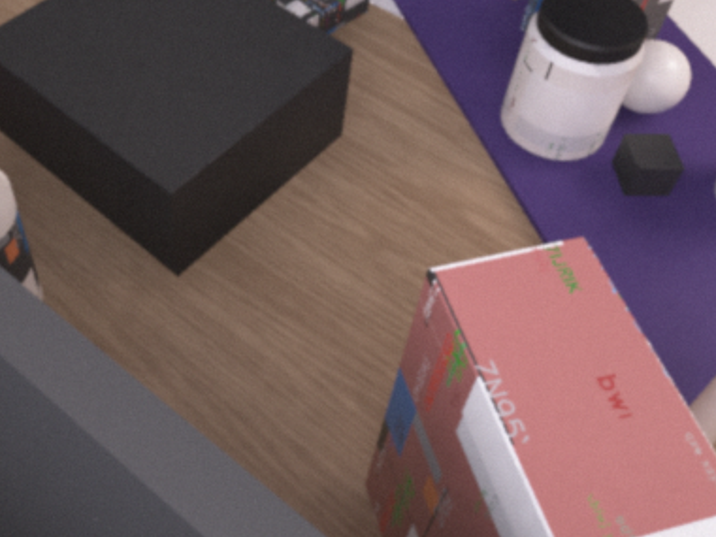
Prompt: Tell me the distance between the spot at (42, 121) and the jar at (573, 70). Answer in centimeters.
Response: 34.4 centimetres

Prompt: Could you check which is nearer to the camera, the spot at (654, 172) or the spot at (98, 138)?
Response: The spot at (98, 138)

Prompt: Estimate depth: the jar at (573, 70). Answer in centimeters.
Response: 57.0 centimetres

